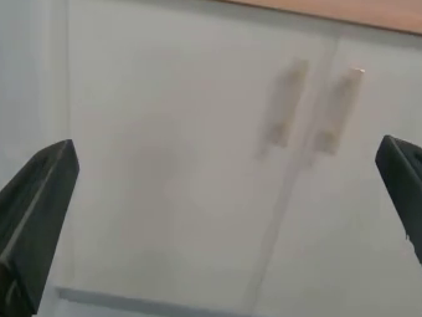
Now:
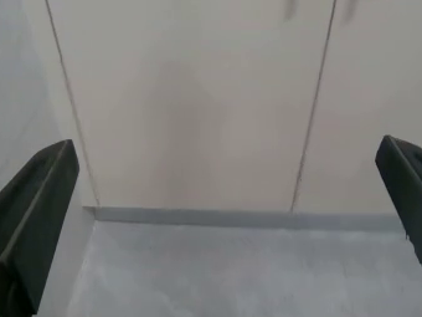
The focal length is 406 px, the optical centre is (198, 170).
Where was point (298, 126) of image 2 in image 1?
[261, 243]
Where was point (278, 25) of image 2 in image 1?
[253, 165]
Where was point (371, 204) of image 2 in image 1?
[318, 315]
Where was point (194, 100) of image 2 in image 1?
[176, 211]
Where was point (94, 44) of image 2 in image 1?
[99, 157]
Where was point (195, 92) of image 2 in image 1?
[178, 206]
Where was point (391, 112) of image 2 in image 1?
[338, 242]
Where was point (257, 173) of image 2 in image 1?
[221, 277]
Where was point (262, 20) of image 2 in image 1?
[241, 159]
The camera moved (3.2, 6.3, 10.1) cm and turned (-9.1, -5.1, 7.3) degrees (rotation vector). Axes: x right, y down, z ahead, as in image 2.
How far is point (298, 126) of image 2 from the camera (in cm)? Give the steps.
Match in image 1: (261, 243)
Lens distortion: small
With the camera's turn undone = (261, 243) rotated by (9.1, 5.1, -7.3) degrees = (302, 168)
Disparity in y = 168 - 126 = 42 px
Pixels from centre = 168 - 170 = -2 px
Depth = (focal length * move down - pixels from centre * move ahead) / disparity = (406 * 6.3 - (-2) * 10.1) / 42 = (2557.8 - (-20.2)) / 42 = 2578 / 42 = 61.4 cm
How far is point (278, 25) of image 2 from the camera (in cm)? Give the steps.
Match in image 1: (253, 165)
Lens distortion: small
With the camera's turn undone = (253, 165) rotated by (9.1, 5.1, -7.3) degrees = (286, 90)
Disparity in y = 90 - 25 = 65 px
Pixels from centre = 90 - 170 = -80 px
Depth = (focal length * move down - pixels from centre * move ahead) / disparity = (406 * 6.3 - (-80) * 10.1) / 65 = (2557.8 - (-808)) / 65 = 3365.8 / 65 = 51.8 cm
